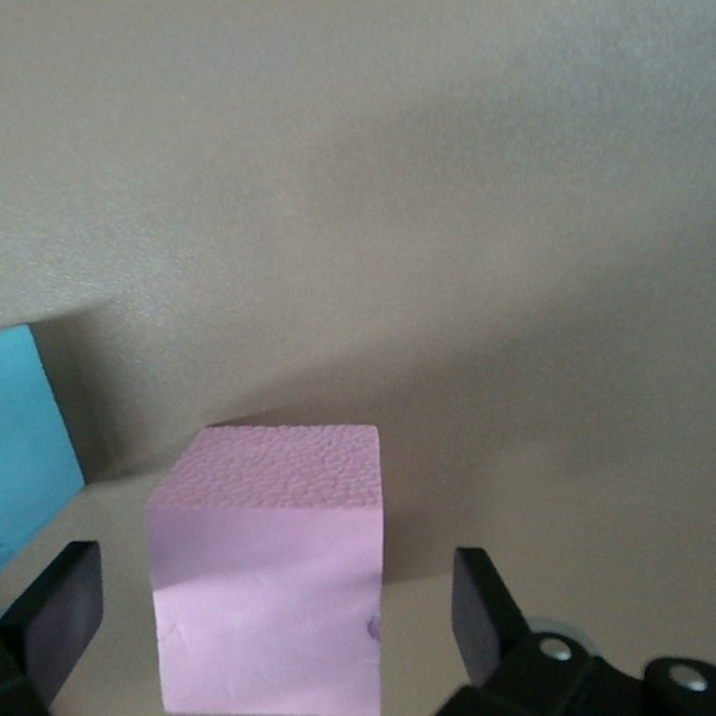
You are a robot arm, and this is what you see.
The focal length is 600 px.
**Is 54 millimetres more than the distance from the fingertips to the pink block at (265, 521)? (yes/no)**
yes

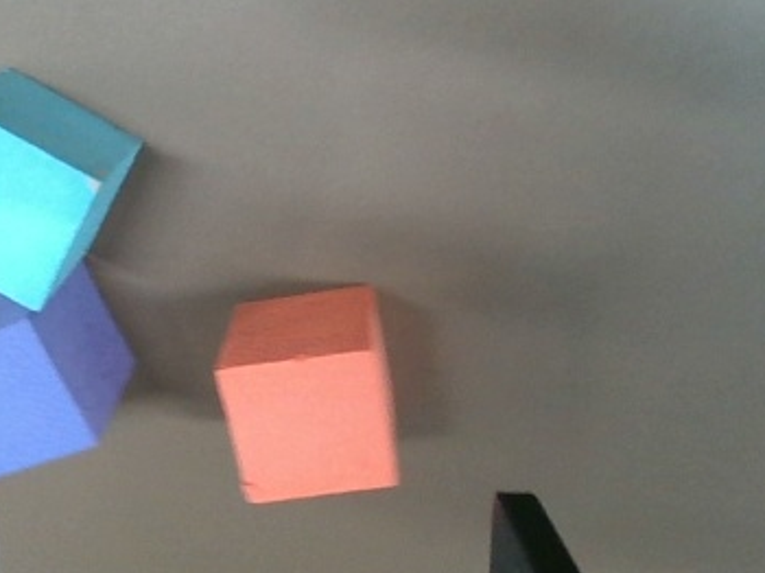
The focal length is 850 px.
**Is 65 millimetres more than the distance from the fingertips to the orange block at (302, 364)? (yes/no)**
no

